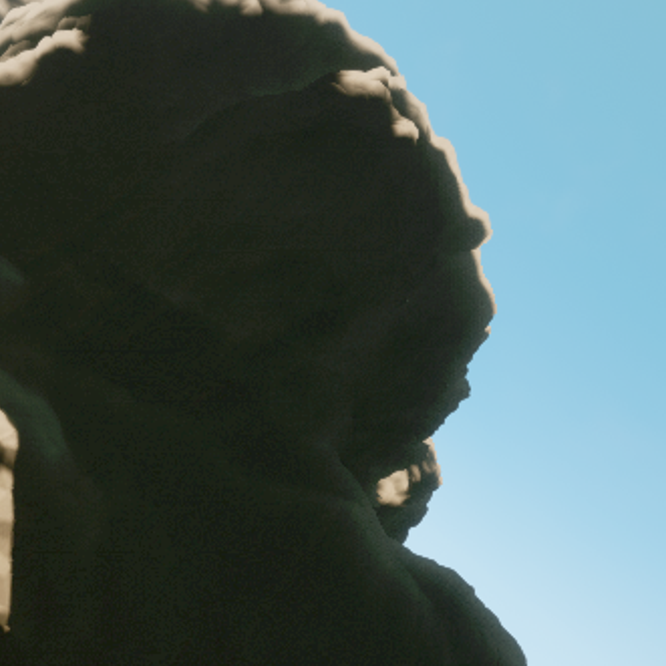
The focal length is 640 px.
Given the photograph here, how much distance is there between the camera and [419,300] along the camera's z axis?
41416 mm

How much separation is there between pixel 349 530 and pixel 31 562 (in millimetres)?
16255

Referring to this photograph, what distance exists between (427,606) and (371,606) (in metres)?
4.17

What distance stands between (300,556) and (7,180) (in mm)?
20796

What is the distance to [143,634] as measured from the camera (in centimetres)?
2372

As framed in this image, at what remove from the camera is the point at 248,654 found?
90.6 ft

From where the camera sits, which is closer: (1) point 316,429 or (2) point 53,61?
(2) point 53,61

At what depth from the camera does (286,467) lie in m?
34.6

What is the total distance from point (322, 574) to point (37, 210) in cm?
2066

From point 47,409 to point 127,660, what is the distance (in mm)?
9364

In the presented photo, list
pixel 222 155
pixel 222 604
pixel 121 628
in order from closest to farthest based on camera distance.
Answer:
pixel 121 628 < pixel 222 604 < pixel 222 155

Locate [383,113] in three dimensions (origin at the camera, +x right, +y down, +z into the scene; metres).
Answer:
(2.44, -10.59, 31.20)

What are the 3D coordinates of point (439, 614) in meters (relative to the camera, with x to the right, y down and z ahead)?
(5.91, 15.62, 35.31)

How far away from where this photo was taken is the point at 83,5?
29.1 meters

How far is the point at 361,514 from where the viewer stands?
3325 centimetres

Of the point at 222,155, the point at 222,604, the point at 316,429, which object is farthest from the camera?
the point at 316,429

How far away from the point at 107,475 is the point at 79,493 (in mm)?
2113

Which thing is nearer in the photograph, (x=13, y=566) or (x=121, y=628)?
(x=13, y=566)

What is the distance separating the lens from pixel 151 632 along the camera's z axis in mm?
24087

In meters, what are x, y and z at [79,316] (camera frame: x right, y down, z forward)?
(-11.07, -0.70, 28.50)

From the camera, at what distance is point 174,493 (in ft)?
90.5

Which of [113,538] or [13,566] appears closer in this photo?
[13,566]

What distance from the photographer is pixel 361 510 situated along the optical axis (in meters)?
33.4
